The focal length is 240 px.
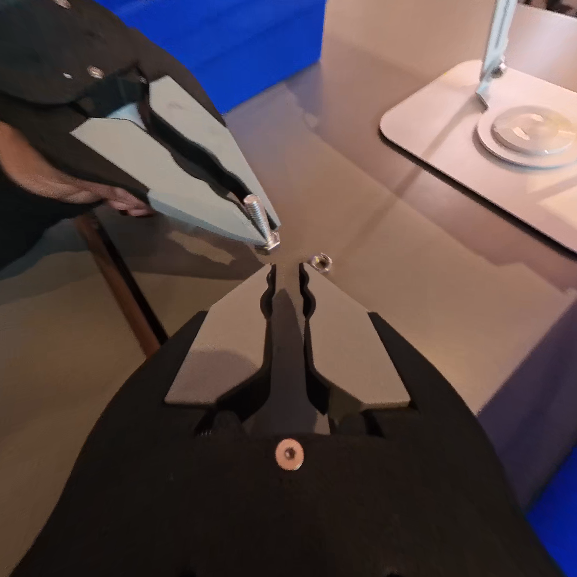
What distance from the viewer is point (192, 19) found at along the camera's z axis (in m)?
0.21

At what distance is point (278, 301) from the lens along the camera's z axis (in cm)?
18.8

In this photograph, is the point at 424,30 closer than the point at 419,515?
No

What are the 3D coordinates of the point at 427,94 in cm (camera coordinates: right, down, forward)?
(14.9, -20.7, 25.9)

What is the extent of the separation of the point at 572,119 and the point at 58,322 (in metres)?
0.49

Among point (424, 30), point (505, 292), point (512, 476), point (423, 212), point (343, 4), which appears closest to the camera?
point (512, 476)

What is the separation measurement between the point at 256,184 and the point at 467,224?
173 millimetres

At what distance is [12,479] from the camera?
15.7cm

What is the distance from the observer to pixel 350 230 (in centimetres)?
20.7

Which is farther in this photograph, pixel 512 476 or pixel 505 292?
pixel 505 292

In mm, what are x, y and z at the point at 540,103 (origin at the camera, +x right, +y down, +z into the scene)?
(244, -180, 235)

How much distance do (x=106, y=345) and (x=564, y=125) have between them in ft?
1.40

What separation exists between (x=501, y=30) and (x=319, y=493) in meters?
0.34

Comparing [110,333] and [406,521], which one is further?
[110,333]

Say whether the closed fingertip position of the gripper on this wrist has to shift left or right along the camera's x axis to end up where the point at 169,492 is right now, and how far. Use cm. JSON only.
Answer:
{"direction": "left", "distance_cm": 2.2}

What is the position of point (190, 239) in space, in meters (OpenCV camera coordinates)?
(-0.089, -0.045, 0.221)

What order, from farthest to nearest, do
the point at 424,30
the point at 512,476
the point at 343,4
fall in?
the point at 343,4 → the point at 424,30 → the point at 512,476

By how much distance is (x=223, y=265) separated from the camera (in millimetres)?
206

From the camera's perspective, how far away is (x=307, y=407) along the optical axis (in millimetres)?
156

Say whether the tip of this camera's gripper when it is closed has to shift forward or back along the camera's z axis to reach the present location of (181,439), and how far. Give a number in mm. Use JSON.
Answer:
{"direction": "back", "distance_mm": 97}

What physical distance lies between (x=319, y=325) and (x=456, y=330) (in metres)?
0.13

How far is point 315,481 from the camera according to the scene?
46 mm

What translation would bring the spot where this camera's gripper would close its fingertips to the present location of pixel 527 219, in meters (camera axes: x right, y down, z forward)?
(0.186, -0.039, 0.036)

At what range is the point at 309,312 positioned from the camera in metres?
0.11

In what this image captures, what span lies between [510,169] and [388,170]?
0.327 ft

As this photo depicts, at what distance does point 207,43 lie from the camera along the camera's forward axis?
0.23m

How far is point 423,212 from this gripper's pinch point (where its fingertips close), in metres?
0.14
